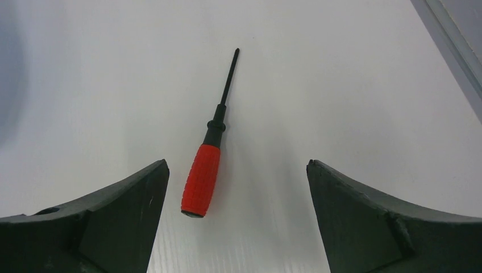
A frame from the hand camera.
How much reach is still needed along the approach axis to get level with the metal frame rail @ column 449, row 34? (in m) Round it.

About 0.16 meters.

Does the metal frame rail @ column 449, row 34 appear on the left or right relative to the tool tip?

Right.

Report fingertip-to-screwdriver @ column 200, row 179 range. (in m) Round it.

About 0.05 meters.

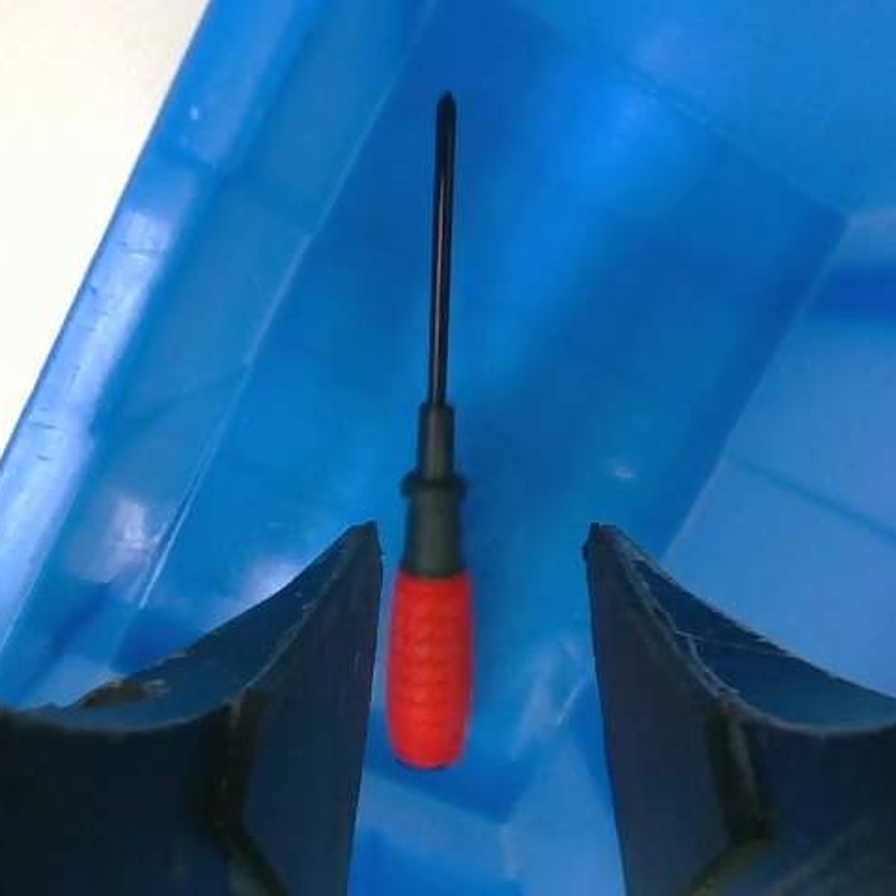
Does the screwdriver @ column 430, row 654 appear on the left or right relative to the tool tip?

Left.

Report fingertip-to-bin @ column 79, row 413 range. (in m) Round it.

About 0.07 meters.

